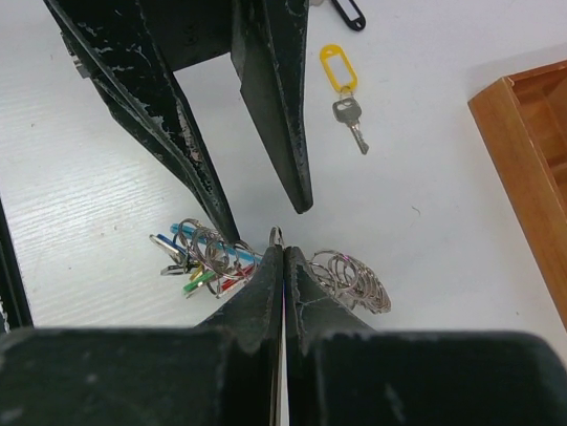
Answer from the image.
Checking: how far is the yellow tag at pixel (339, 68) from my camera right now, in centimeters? Roughly 36.3 centimeters.
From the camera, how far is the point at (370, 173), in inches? It's roughly 13.8 inches from the lens.
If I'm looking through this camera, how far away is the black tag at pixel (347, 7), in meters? Roughly 0.373 meters.
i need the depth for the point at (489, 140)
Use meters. 0.371 meters from the camera.
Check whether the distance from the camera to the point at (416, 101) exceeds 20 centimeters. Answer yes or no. yes
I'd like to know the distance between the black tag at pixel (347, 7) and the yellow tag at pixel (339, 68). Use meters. Somewhere around 0.062 meters.
